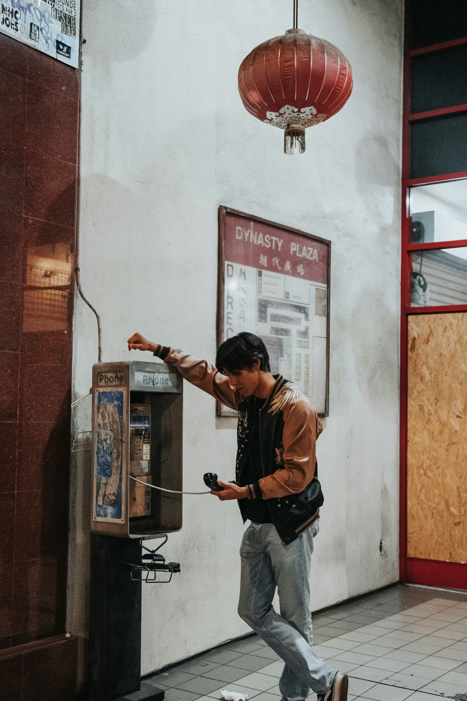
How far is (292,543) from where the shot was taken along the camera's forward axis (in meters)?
3.21

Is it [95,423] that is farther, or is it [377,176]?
[377,176]

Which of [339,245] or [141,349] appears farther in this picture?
[339,245]

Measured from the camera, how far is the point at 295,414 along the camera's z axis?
319 centimetres

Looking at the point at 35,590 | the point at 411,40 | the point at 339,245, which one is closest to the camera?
the point at 35,590

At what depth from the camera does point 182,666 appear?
4218mm

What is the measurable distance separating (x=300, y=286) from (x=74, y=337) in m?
2.22

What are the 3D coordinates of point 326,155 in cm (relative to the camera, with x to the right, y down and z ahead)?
(75, -157, 588)

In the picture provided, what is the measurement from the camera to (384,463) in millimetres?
6486

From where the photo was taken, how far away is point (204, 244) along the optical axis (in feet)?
15.0

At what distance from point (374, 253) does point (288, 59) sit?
335cm

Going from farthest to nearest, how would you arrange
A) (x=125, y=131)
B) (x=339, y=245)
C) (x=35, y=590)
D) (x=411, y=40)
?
(x=411, y=40), (x=339, y=245), (x=125, y=131), (x=35, y=590)

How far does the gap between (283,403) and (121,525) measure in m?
0.96

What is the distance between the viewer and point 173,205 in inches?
172

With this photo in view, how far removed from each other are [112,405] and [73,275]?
721 mm

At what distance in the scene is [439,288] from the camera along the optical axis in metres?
6.70

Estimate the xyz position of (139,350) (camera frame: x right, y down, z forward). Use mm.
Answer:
(-500, 0, 3877)

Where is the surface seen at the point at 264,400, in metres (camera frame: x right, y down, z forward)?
(0.14, 0.23, 3.32)

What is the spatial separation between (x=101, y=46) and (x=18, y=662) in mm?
3111

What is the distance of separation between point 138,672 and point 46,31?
3215mm

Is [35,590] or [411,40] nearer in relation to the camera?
[35,590]

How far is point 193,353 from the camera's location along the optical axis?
4.47 meters

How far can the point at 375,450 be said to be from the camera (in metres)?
6.37
